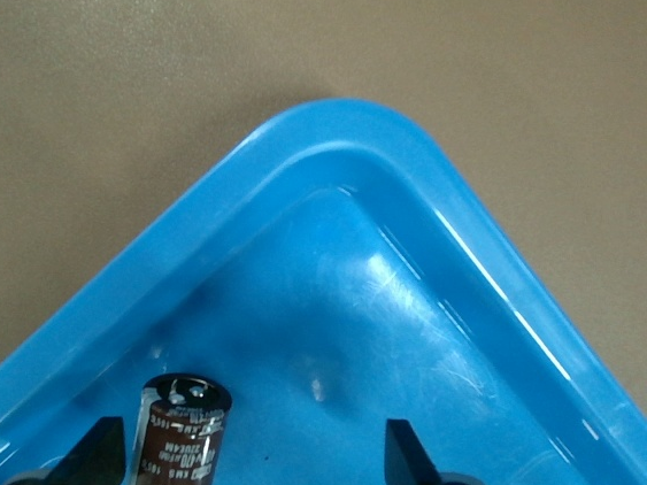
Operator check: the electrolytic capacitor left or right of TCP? left
